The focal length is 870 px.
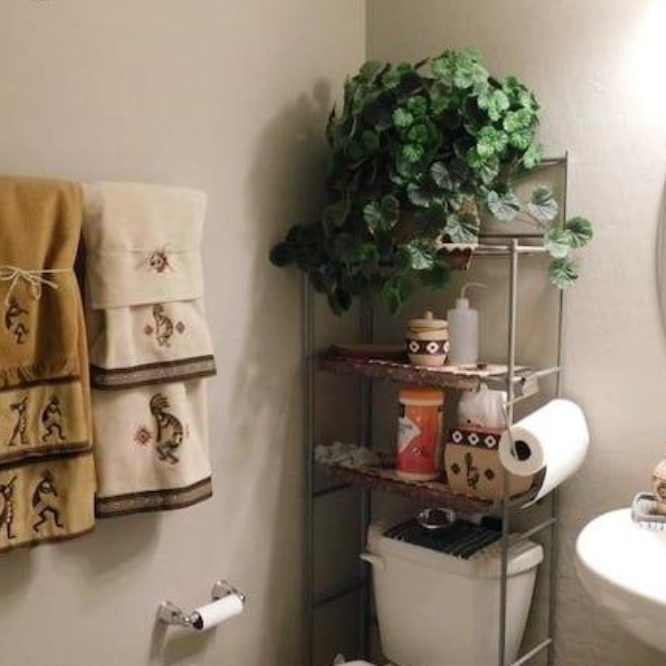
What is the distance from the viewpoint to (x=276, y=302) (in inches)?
85.8

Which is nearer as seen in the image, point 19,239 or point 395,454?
point 19,239

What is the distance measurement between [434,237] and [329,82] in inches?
24.1

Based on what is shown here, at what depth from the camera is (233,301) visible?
6.78ft

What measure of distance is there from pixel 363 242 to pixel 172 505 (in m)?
0.72

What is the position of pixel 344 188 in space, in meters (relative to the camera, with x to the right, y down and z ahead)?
(0.03, -0.34, 2.06)

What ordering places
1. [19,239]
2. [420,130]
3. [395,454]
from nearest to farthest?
[19,239] < [420,130] < [395,454]

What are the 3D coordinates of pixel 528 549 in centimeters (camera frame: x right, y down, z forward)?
(46, 51, 202)

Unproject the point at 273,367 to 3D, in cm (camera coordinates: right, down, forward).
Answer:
(-15, 9, 218)

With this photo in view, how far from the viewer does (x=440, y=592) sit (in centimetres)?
200

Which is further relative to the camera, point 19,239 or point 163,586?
point 163,586

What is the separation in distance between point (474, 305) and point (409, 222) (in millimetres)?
356

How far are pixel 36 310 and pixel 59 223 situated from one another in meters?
0.16

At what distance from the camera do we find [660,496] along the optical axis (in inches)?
68.5

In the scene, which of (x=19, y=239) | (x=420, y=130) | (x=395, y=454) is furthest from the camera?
(x=395, y=454)

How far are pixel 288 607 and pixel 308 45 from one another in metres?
1.45

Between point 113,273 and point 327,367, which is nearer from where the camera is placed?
point 113,273

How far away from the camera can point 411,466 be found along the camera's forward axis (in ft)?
6.81

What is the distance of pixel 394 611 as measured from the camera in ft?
6.89

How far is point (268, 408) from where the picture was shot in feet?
7.14

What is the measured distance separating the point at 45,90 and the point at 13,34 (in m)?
0.11

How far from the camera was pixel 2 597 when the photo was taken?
1.66 meters

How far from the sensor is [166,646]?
1.96 metres
